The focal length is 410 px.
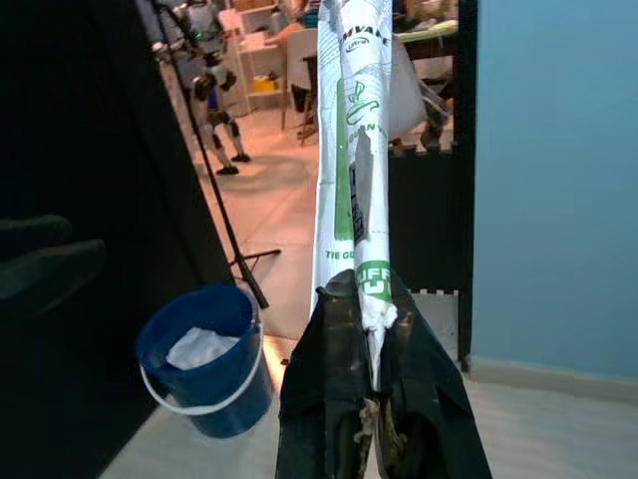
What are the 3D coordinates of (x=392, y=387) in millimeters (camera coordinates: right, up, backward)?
(12, -24, -64)

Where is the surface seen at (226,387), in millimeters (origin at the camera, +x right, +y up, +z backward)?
(-212, -351, -936)

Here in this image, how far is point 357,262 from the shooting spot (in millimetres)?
82

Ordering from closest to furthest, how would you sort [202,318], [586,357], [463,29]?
[463,29]
[586,357]
[202,318]

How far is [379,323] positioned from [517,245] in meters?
0.803

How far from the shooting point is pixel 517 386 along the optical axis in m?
0.940

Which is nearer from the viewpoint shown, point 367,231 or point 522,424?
point 367,231

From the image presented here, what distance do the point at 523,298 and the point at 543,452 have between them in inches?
12.04

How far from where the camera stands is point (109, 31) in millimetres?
932

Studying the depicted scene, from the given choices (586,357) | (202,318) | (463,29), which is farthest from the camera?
(202,318)

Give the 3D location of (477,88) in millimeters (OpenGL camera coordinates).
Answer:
(261, 243, -666)

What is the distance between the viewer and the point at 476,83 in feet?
2.178

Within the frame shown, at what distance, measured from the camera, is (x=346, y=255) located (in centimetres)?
10.8

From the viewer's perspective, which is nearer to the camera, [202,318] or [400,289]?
[400,289]

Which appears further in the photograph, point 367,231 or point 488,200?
point 488,200

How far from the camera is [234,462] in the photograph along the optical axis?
3.037 ft

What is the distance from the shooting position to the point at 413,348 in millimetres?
67

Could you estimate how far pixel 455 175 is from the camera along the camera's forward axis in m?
0.968

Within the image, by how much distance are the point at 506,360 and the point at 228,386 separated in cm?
64.8

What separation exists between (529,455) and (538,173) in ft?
1.842

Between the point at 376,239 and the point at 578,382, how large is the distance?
1.031 m

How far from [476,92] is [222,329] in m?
0.869

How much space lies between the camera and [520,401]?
0.903m
